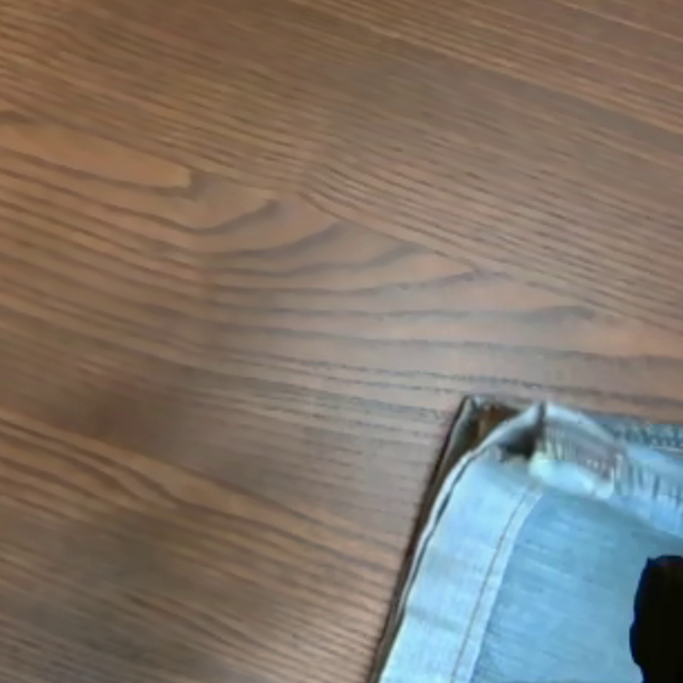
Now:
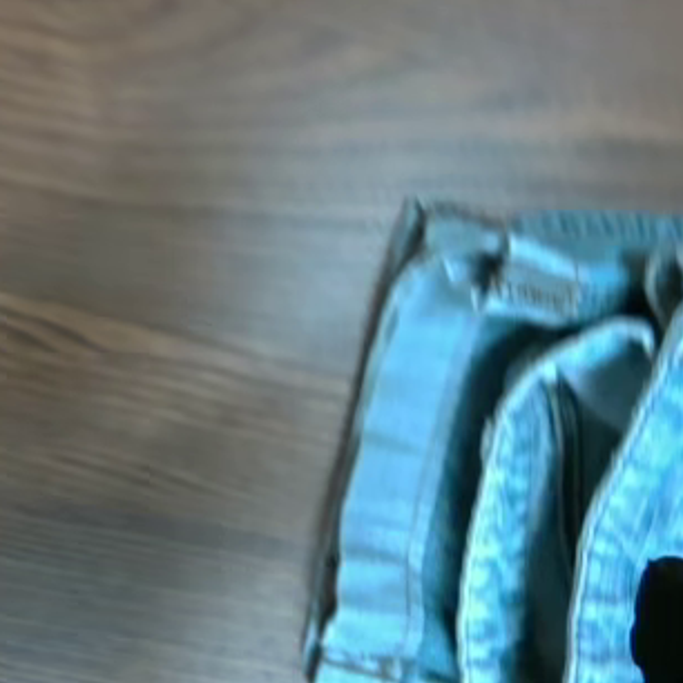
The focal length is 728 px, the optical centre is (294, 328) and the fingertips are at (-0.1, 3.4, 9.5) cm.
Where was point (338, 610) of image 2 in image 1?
out of view
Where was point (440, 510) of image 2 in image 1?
out of view
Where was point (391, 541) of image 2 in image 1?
out of view
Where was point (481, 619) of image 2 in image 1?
out of view
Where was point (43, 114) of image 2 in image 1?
[156, 292]
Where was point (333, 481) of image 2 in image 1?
[377, 648]
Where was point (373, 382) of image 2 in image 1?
[421, 558]
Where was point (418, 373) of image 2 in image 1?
[465, 553]
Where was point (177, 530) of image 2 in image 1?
[226, 679]
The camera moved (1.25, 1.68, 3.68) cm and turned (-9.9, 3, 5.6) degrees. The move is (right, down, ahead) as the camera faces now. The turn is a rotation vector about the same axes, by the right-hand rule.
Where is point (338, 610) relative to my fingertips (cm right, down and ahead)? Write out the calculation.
In image 1: out of view, so can't triangulate
Depth by eye ~ 27.7 cm
Right of the camera = (x - centre x) * depth / focal length = (338 - 294) * 27.7 / 728 = 1.7 cm
Down from the camera = (y - centre y) * depth / focal length = (610 - 328) * 27.7 / 728 = 10.7 cm
From the fingertips = (right, down, depth) - fingertips = (1.7, 10.7, 27.7) - (-0.1, 3.4, 9.5) = (1.8, 7.3, 18.2) cm
Between the fingers? no
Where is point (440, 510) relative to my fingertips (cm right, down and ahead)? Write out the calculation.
In image 1: out of view, so can't triangulate
Depth by eye ~ 28.0 cm
Right of the camera = (x - centre x) * depth / focal length = (440 - 294) * 28.0 / 728 = 5.6 cm
Down from the camera = (y - centre y) * depth / focal length = (510 - 328) * 28.0 / 728 = 7.0 cm
From the fingertips = (right, down, depth) - fingertips = (5.6, 7.0, 28.0) - (-0.1, 3.4, 9.5) = (5.7, 3.6, 18.5) cm
Between the fingers? no
